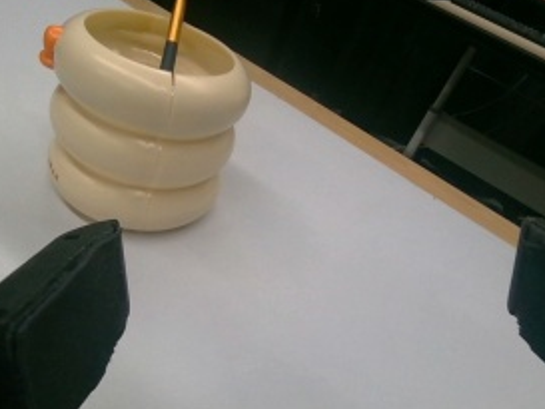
Which one is more in the foreground, the spot at pixel [54, 328] or the spot at pixel [242, 144]?
The spot at pixel [54, 328]
what's the real distance the spot at pixel [366, 98] to the spot at pixel [154, 306]
~2155 mm
Which is nearer to the camera, would you say: the spot at pixel [154, 306] or the spot at pixel [366, 98]?
The spot at pixel [154, 306]
